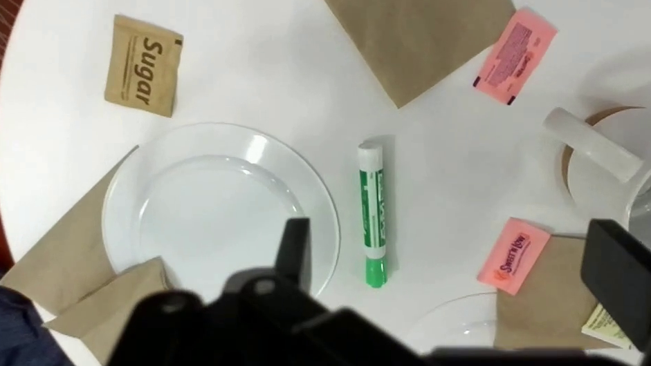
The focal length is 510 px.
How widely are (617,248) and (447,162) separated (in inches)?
10.10

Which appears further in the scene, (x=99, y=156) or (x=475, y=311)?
(x=475, y=311)

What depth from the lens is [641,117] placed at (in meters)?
0.329

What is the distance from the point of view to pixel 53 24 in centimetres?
36.1

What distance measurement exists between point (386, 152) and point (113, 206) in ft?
0.708

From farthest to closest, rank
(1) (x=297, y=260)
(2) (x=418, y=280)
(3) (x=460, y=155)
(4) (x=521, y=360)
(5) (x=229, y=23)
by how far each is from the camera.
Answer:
(2) (x=418, y=280)
(3) (x=460, y=155)
(5) (x=229, y=23)
(1) (x=297, y=260)
(4) (x=521, y=360)

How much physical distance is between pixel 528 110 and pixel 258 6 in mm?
211

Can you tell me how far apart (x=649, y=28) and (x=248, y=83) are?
0.292m

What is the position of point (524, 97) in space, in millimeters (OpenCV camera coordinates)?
(148, -64, 371)

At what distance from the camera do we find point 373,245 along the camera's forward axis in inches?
15.69

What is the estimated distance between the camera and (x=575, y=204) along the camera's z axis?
0.398 m

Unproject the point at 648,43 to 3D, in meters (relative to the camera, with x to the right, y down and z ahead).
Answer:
(0.235, -0.102, 0.358)

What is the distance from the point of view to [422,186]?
0.396 m

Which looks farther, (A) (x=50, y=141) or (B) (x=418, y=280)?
(B) (x=418, y=280)

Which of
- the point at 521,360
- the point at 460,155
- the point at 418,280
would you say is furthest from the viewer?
the point at 418,280

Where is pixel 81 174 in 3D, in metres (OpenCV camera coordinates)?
(-0.185, -0.007, 0.397)

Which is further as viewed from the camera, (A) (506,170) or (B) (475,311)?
(B) (475,311)

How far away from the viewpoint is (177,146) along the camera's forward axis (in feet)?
1.267

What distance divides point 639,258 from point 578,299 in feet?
1.115

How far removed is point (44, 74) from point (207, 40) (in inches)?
4.74

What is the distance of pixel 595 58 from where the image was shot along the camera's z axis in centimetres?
36.2

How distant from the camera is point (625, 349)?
0.442 m

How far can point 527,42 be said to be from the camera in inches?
14.09
